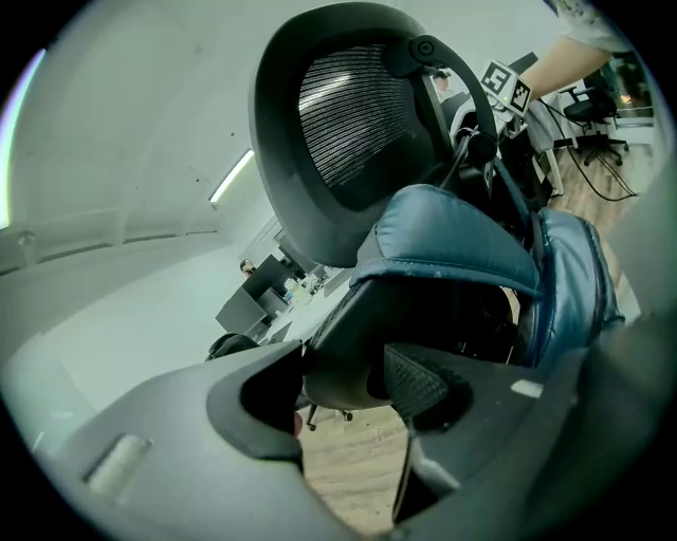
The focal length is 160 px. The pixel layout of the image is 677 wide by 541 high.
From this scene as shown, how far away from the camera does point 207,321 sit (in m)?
1.95

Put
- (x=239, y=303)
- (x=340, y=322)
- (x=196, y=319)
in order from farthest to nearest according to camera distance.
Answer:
(x=196, y=319) → (x=239, y=303) → (x=340, y=322)

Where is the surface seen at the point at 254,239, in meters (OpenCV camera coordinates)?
(-2.067, -0.680, 3.555)

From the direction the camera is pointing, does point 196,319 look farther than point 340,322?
Yes

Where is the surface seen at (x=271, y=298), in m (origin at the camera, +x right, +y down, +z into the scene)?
(-0.614, 0.279, 1.347)

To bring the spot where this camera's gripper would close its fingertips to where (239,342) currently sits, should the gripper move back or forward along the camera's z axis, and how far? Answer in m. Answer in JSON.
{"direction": "forward", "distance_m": 0.561}

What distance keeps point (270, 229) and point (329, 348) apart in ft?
13.27

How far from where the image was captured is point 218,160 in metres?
2.09

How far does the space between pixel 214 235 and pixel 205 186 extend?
145.7 centimetres

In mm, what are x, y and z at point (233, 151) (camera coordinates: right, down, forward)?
(-1940, -2112, 2198)

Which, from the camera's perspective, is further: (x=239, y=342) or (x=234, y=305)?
(x=234, y=305)

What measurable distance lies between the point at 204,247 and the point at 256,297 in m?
2.75

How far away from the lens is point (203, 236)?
3045 millimetres

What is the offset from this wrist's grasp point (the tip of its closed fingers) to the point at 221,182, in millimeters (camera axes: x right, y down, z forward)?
(-1963, -1464, 1985)

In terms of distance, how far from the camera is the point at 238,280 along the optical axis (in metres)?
3.10

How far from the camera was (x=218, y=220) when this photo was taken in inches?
134.75

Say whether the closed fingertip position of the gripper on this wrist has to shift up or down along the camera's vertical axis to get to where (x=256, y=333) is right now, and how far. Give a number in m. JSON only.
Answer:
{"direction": "down", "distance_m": 0.555}

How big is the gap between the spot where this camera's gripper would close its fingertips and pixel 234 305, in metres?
1.43

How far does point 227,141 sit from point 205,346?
10.615 feet

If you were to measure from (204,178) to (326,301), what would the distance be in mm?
3258

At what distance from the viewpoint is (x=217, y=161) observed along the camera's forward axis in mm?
2094

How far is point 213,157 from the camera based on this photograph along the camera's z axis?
196.9cm

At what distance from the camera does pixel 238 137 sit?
2.04 metres

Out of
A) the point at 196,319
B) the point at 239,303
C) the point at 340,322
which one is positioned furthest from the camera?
the point at 196,319

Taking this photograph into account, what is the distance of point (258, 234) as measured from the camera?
3521mm

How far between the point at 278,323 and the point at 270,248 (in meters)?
3.19
